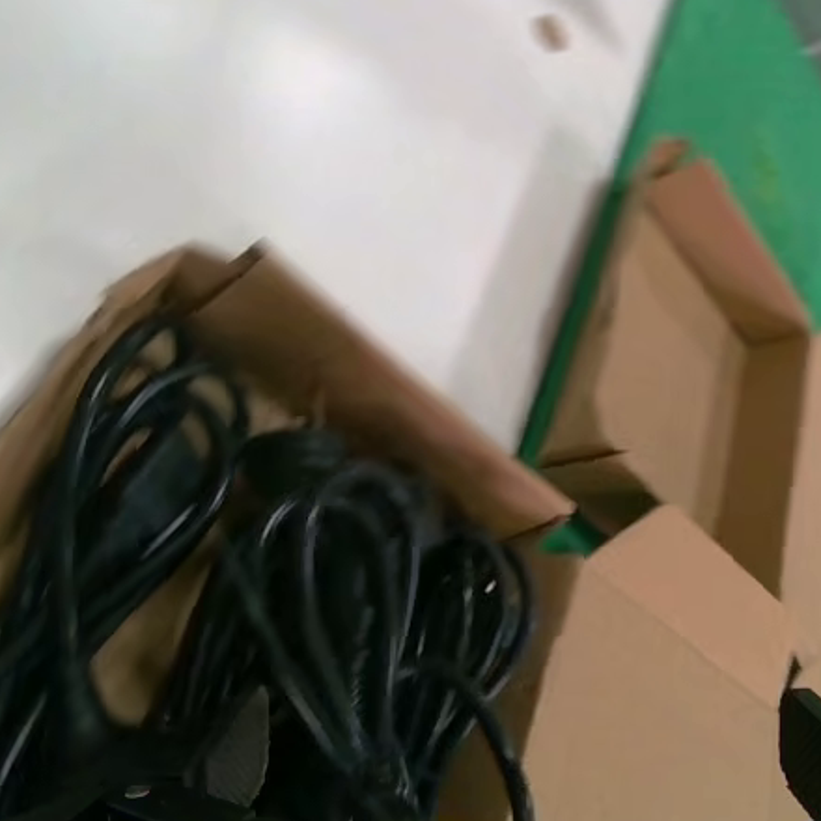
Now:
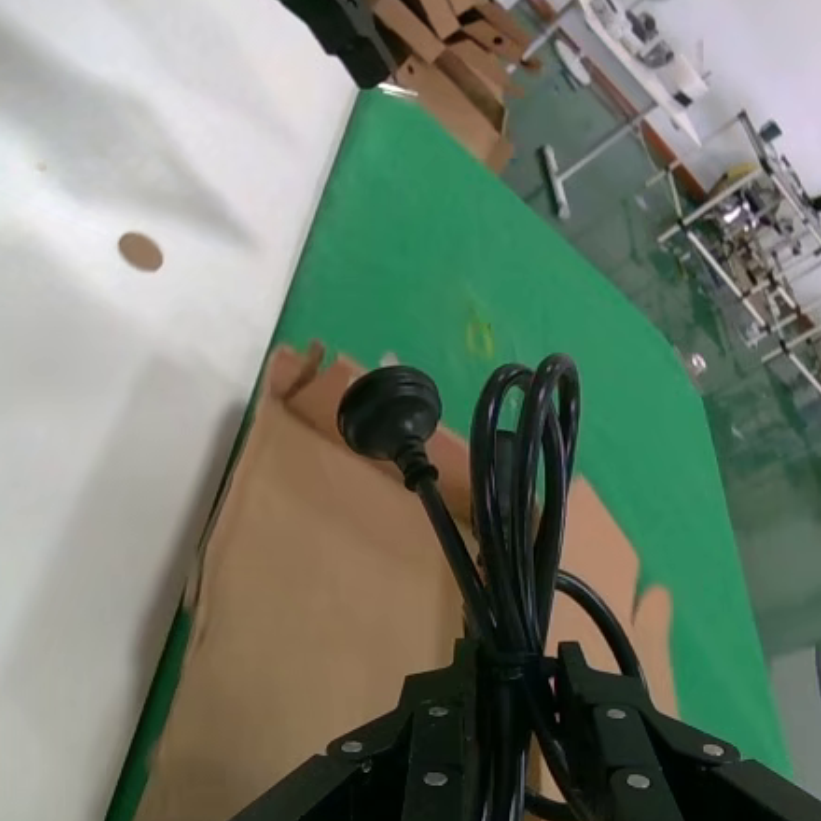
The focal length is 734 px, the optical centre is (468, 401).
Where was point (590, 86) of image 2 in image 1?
out of view
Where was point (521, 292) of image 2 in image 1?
[798, 152]
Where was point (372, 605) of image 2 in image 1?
[672, 369]
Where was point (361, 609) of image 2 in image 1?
[665, 368]
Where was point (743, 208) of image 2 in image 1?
out of view
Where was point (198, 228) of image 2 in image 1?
[584, 24]
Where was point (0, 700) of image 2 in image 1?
[470, 338]
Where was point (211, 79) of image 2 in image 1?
out of view
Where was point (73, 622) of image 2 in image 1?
[506, 303]
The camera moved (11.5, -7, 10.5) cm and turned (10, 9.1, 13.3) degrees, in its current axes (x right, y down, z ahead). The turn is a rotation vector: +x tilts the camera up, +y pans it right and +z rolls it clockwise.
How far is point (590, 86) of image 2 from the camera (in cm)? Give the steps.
Match in image 1: out of view, so can't triangulate
Depth ≈ 468.1 cm
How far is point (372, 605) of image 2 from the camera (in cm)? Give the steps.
Match in image 1: (672, 369)
Lens distortion: small
With the camera's turn undone = (672, 369) rotated by (-10, -9.1, -13.3) degrees = (554, 464)
Parallax in x = 554 − 372 = 182 px
Pixels from centre = 554 − 468 = 86 px
Depth = (focal length × move right − pixels from centre × move ahead) ÷ parallax = (734 × 11.5 − 86 × 10.5) ÷ 182 = (8441 − 903) ÷ 182 = 7538 ÷ 182 = 41.4 cm
